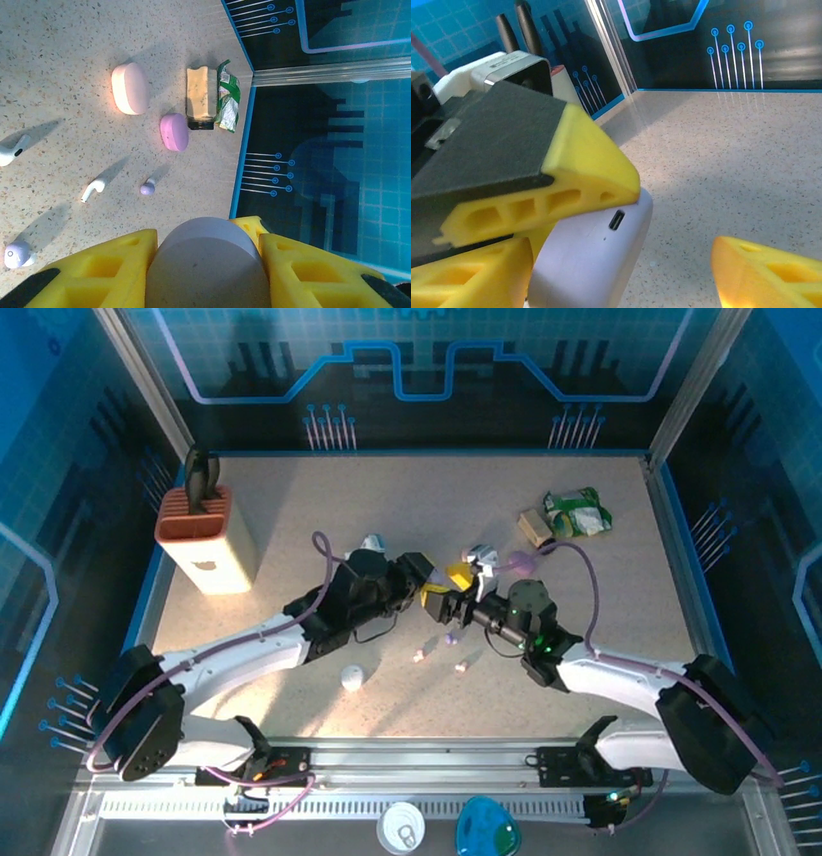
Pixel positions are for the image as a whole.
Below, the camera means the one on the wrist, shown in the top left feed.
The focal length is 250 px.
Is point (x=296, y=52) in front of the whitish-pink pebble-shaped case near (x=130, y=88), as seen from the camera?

No.

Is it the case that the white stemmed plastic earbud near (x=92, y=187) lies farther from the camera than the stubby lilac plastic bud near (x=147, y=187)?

No.

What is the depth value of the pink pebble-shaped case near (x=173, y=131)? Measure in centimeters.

36.1 cm.

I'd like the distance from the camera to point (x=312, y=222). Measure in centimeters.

63.1 cm.

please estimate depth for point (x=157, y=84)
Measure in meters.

0.359 m.

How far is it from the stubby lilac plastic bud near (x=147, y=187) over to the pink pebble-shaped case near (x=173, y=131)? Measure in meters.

0.088 m.

